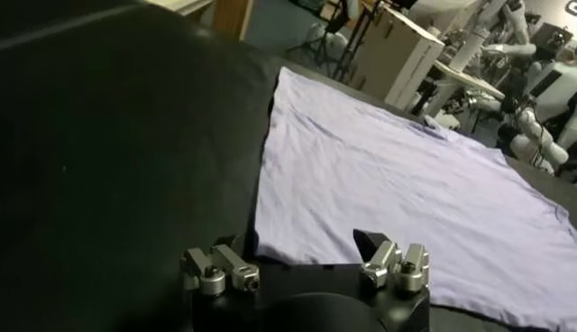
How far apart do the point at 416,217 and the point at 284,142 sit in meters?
0.186

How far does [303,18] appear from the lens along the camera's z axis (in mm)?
5140

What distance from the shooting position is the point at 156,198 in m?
0.252

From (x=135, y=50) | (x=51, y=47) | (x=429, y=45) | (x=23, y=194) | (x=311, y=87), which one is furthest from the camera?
(x=429, y=45)

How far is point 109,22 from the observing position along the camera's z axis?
1.623ft

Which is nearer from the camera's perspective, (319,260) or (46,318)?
(46,318)

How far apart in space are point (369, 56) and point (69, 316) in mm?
1815

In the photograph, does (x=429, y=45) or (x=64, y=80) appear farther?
(x=429, y=45)

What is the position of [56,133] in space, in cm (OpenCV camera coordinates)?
(-21.3, -3.0, 26.8)

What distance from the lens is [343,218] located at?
1.014 feet

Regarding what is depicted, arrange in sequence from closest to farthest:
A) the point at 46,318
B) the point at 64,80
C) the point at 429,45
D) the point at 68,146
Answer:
the point at 46,318 → the point at 68,146 → the point at 64,80 → the point at 429,45

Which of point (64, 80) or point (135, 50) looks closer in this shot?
point (64, 80)

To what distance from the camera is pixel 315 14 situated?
18.550 feet

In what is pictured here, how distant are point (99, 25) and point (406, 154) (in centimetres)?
53.5

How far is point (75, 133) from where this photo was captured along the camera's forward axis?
276mm

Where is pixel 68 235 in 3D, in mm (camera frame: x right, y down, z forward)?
(-153, 47, 202)

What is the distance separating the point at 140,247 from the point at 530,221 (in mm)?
528

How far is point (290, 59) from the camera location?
3286 mm

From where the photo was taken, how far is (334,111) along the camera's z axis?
0.509 metres

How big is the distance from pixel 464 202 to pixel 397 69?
1063 millimetres

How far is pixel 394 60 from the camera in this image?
138.5 centimetres

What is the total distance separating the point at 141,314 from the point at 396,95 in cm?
137.3

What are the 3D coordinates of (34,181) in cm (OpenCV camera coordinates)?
(-19.5, 1.1, 22.4)
